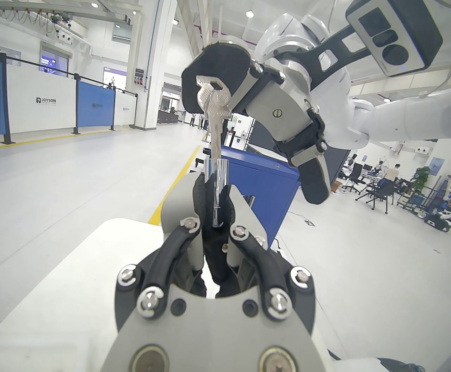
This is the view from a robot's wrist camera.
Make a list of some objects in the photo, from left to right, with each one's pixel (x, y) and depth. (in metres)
- blue barrier panel: [95, 107], 3.753 m
- white barrier panel: [125, 103], 4.790 m
- blue metal cabinet: [274, 185], 1.084 m
- black office chair: [356, 173], 4.996 m
- black office chair: [374, 185], 4.303 m
- black office chair: [387, 189], 3.980 m

